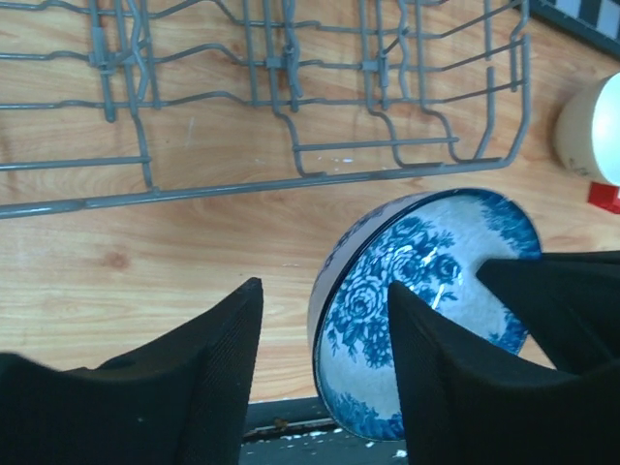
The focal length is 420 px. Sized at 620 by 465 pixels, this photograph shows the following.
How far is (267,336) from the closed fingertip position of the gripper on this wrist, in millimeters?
214

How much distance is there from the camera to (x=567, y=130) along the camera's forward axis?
428 mm

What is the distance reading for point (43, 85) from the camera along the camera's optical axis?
0.268m

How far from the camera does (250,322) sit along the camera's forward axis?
0.414 ft

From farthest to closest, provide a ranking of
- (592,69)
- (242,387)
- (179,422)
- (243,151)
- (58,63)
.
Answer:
(592,69)
(243,151)
(58,63)
(242,387)
(179,422)

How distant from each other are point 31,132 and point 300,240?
0.200m

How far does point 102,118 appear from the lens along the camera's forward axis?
11.17 inches

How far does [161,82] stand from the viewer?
0.296 metres

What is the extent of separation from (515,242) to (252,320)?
0.131 m

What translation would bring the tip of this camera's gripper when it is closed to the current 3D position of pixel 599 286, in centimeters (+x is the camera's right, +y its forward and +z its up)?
(11.1, 1.3, -0.2)

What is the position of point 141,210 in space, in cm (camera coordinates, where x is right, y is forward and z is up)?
(-11.8, 29.9, 1.5)

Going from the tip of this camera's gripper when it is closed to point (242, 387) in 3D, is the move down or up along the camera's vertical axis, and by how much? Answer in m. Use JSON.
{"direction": "down", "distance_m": 0.023}

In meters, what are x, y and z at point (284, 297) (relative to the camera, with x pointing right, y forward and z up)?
(-0.021, 0.351, -0.055)

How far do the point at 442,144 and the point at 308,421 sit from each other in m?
0.289

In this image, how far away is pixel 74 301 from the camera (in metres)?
0.288

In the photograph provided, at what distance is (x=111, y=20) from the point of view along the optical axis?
0.278m

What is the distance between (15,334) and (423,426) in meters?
0.284

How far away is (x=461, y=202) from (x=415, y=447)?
109 millimetres

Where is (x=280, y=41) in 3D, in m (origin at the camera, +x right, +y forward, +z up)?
(-0.023, 0.326, 0.149)

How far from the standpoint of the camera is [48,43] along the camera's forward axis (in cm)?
26.6

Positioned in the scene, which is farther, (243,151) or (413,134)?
(413,134)

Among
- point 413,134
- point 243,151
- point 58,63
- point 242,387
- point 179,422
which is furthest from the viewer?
point 413,134

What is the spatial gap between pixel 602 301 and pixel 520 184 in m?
0.321

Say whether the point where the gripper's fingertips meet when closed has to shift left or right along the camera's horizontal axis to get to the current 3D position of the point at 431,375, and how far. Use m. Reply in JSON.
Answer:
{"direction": "right", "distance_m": 0.021}

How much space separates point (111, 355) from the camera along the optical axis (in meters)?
0.301

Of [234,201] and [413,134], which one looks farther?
[413,134]

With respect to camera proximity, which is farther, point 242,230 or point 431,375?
point 242,230
